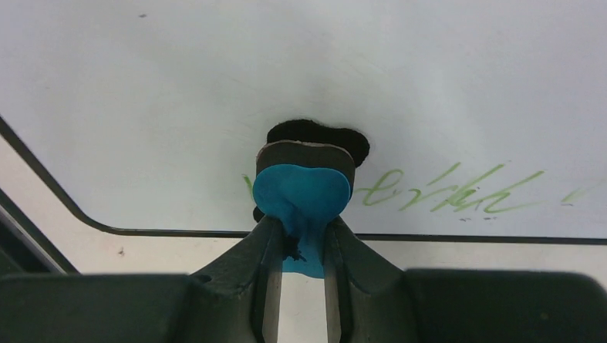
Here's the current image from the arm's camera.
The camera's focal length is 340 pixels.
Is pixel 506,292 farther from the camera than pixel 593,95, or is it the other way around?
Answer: pixel 593,95
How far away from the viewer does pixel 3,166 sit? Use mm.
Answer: 200
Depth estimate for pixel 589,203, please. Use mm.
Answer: 170
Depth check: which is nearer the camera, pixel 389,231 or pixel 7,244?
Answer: pixel 389,231
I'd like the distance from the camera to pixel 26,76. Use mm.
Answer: 181
